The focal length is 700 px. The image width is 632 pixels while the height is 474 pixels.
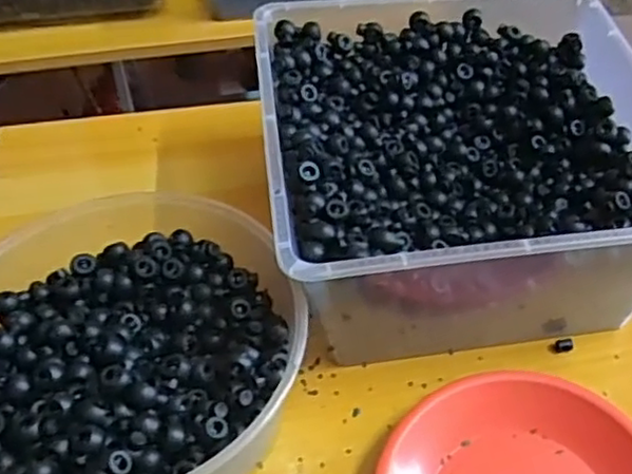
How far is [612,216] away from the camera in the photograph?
0.471 meters

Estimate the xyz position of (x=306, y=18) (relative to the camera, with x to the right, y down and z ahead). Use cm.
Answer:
(-0.5, -18.0, 59.9)

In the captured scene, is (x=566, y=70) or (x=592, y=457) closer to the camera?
(x=592, y=457)

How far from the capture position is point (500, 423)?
47.9cm

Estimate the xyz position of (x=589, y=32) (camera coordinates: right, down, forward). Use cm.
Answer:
(23.5, -17.6, 58.7)

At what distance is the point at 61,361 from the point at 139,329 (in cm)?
5.0

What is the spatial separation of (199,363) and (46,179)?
1.062ft

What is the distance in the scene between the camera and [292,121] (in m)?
0.529

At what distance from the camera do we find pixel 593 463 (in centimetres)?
45.5

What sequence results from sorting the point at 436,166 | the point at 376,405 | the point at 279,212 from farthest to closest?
the point at 436,166 > the point at 376,405 > the point at 279,212

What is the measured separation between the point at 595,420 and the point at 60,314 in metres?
0.372

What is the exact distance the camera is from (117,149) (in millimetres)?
715

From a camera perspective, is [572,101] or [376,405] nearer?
[376,405]

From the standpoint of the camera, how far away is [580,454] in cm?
46.2

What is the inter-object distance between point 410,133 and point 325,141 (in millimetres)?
80

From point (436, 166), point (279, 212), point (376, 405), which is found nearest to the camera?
point (279, 212)

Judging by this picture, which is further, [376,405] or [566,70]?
[566,70]

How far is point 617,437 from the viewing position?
1.485ft

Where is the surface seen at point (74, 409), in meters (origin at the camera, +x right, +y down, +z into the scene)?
(-0.140, 0.102, 0.425)

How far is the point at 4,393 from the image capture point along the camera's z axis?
0.437 meters

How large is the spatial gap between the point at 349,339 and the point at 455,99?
22.4 cm

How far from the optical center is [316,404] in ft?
1.670

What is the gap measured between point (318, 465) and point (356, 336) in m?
0.106
